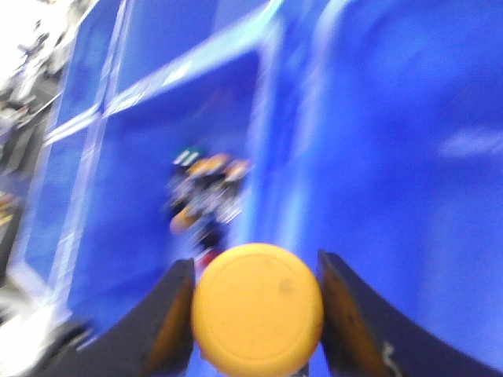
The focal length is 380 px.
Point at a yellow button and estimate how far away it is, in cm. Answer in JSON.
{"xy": [257, 306], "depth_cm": 9.3}
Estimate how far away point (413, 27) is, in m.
0.255
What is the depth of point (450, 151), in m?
0.319
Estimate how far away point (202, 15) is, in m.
0.716
